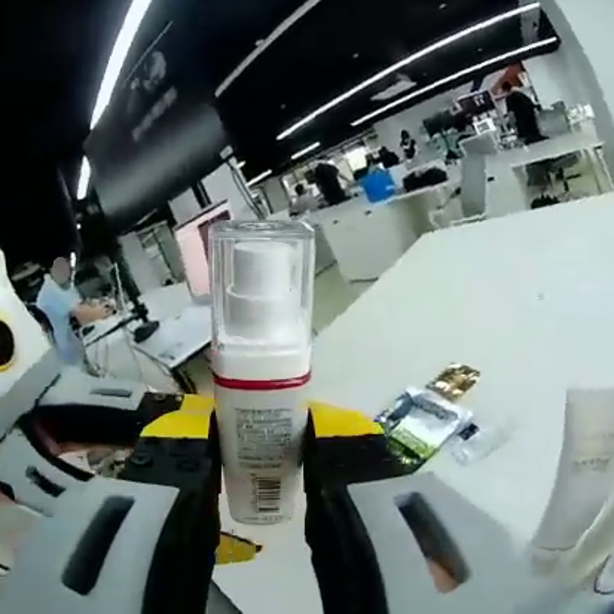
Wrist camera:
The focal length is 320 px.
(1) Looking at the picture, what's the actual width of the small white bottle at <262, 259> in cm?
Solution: 2.6 cm
